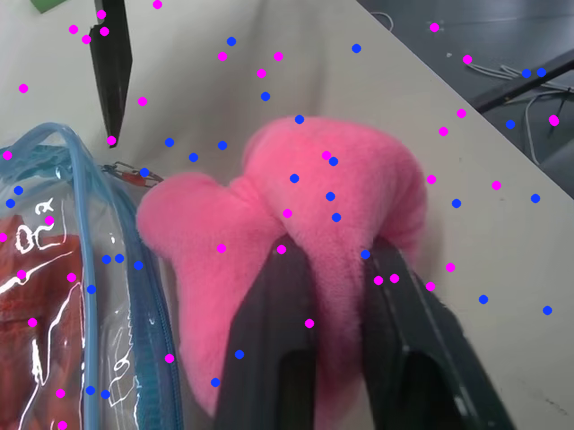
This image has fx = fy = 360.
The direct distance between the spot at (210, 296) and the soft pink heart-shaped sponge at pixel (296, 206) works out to 3.1 cm.
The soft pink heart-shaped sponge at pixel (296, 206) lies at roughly 8.1 cm from the camera.
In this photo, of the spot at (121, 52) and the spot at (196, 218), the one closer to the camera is the spot at (196, 218).
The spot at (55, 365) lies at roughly 13.3 cm from the camera.
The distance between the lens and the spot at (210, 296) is 8.7 cm.
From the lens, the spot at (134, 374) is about 10.9 cm away.
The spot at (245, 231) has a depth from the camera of 9.2 cm.
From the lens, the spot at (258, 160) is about 10.3 cm away.
